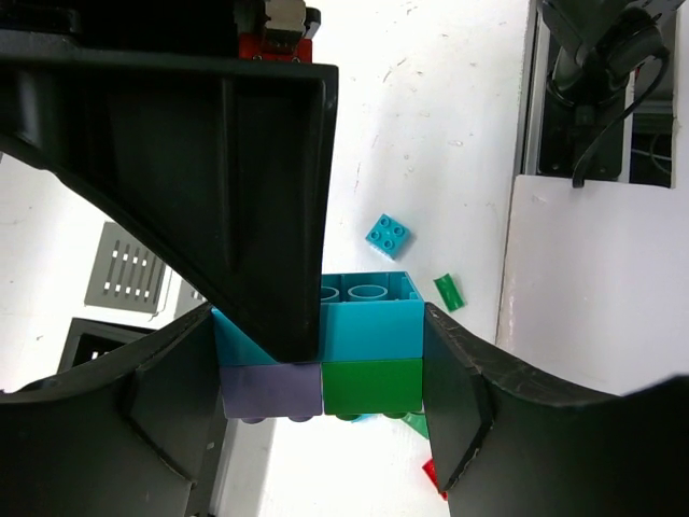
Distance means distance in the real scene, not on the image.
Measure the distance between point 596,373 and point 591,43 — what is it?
0.260 m

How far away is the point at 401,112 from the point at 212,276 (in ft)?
1.315

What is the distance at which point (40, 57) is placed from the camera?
3.11 inches

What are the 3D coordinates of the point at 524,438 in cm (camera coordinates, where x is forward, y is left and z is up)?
(6.2, -2.8, -2.6)

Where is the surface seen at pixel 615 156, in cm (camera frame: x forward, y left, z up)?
(38.6, -25.7, 9.8)

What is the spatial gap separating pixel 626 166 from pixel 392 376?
14.92 inches

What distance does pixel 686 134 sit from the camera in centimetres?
38.1

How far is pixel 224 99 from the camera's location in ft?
0.298

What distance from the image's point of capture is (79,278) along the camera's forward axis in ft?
1.721

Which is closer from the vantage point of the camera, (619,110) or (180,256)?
(180,256)

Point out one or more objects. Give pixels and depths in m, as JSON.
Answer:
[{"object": "green brick", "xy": [371, 386], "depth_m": 0.132}, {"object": "light blue brick", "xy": [366, 324], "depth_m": 0.126}, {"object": "lilac brick", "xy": [269, 388], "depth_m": 0.132}]

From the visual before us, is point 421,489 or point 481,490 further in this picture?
point 421,489

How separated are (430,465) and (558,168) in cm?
29.8

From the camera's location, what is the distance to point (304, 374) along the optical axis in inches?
5.12

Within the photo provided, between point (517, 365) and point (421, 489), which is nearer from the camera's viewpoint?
point (517, 365)

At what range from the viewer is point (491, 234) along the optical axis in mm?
406

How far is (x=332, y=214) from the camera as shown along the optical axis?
45.3 cm

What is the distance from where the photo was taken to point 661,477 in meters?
0.041
